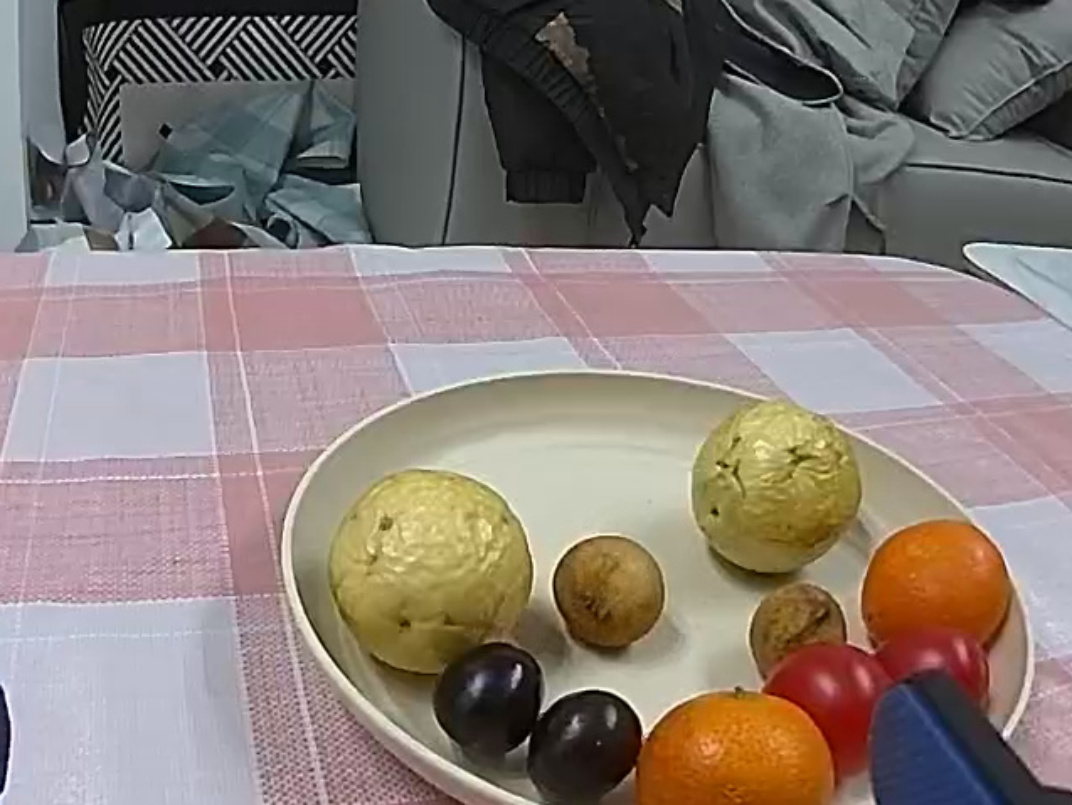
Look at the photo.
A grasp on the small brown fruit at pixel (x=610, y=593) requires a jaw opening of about 0.027 m.
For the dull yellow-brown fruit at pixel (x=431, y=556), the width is 0.044 m.
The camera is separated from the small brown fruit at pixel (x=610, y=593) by 0.247 m.
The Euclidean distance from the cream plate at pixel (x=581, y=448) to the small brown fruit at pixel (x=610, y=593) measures 0.096 m.
